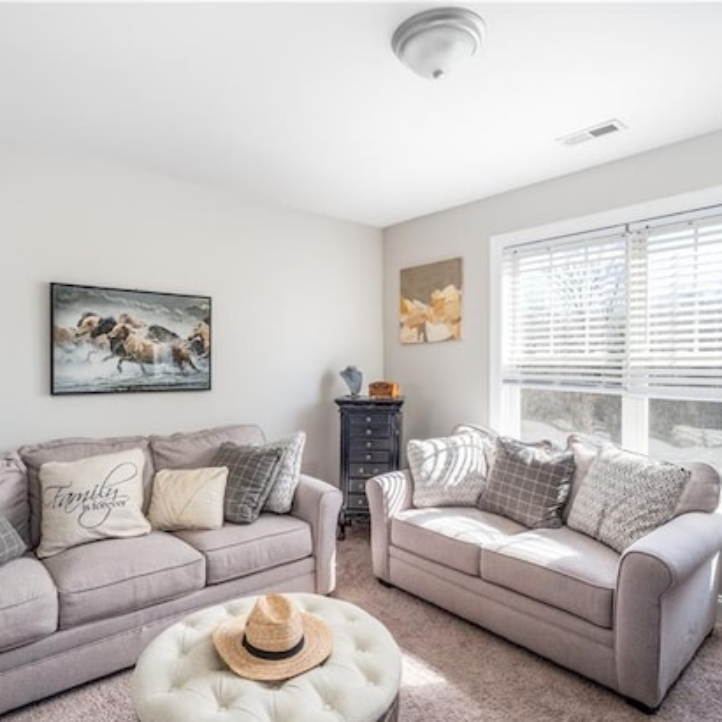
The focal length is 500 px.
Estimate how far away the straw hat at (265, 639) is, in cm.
152.8
